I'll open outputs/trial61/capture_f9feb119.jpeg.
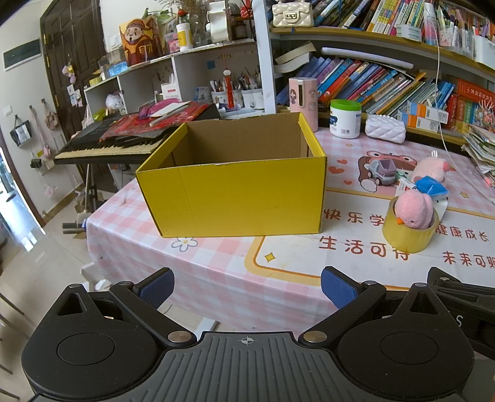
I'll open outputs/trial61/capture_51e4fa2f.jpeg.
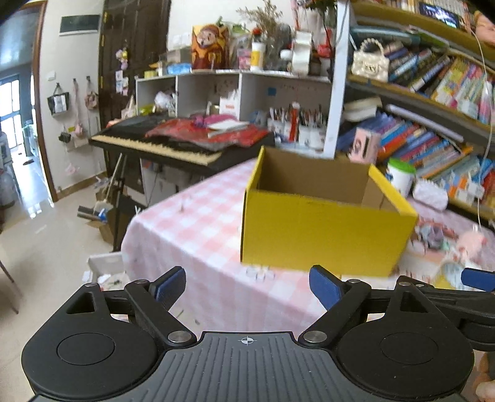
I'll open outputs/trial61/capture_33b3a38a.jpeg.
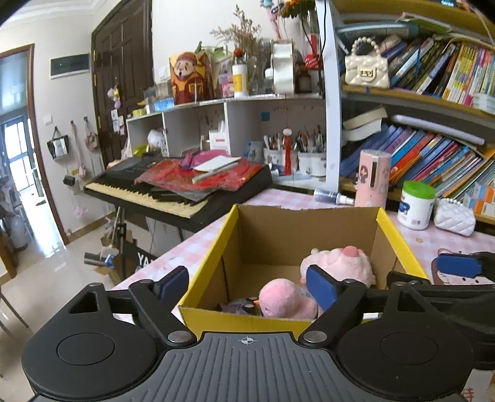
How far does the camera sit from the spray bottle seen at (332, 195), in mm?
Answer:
607 millimetres
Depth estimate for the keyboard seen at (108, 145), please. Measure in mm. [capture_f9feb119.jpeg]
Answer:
767 millimetres
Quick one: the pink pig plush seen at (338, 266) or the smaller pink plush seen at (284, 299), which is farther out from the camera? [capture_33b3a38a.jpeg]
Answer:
The pink pig plush
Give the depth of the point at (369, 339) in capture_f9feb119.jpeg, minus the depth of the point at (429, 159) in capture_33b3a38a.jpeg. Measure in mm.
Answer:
-454 millimetres
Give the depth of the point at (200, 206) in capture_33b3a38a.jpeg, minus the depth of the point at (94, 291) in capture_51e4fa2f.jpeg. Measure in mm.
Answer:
536 millimetres
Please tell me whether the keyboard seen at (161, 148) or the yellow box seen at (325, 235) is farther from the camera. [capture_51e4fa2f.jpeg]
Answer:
The keyboard
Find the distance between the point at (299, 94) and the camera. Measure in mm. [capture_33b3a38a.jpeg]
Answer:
639 millimetres
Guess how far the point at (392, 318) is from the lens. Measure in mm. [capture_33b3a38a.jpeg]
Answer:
61 millimetres
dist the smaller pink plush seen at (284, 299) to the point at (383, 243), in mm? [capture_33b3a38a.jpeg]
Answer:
183 millimetres
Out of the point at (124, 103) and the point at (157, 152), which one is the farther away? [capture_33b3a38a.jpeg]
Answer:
The point at (124, 103)
